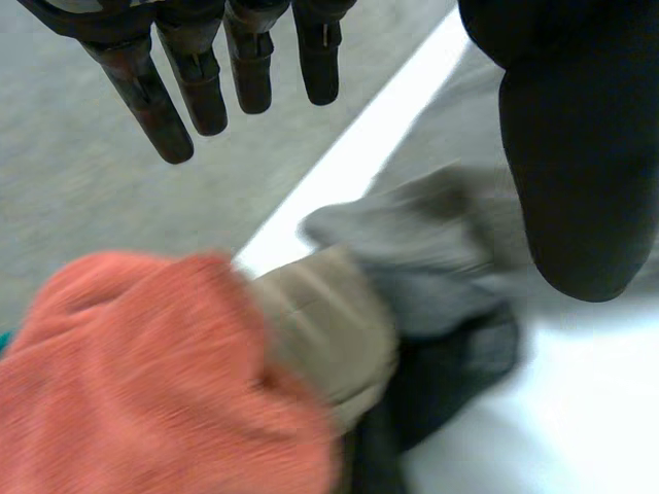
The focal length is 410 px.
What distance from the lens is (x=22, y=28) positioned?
435 mm

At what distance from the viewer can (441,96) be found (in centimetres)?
53.1

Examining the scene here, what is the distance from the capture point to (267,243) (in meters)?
0.568

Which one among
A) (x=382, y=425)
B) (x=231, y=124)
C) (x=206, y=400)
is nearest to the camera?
(x=206, y=400)

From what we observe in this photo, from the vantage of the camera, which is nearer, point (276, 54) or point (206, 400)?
point (206, 400)

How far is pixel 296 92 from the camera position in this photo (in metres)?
0.605

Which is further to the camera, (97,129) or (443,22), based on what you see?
(443,22)

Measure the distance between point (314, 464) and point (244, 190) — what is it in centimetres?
48.6

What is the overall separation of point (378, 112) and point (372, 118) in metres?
0.015

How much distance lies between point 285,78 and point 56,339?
0.492 metres

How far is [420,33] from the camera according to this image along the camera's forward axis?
27.30 inches

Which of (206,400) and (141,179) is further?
(141,179)

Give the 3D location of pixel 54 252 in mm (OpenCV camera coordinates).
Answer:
(-341, 3, 495)

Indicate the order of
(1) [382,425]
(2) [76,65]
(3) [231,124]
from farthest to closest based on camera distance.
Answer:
1. (3) [231,124]
2. (2) [76,65]
3. (1) [382,425]

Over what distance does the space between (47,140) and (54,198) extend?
0.067 metres

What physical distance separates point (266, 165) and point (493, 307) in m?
0.439

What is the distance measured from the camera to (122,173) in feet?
1.680

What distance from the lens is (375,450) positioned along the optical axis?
0.793ft

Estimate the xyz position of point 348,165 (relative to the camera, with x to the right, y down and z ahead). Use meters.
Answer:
(0.025, -0.120, 0.567)

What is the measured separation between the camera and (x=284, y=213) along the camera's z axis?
0.601m

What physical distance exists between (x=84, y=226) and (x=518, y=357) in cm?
50.7

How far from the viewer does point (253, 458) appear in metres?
0.152

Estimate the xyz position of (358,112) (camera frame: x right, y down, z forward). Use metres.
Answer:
(0.047, -0.227, 0.665)
